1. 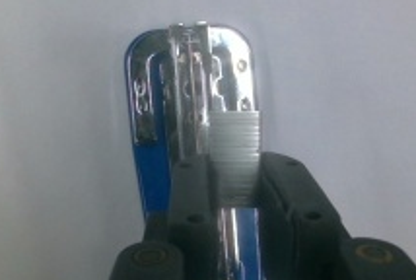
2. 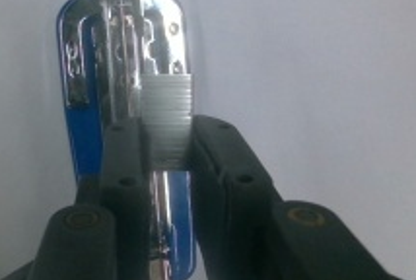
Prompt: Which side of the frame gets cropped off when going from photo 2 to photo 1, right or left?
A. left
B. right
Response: B

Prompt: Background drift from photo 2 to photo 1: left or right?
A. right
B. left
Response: A

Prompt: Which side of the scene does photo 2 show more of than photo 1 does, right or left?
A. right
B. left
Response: A

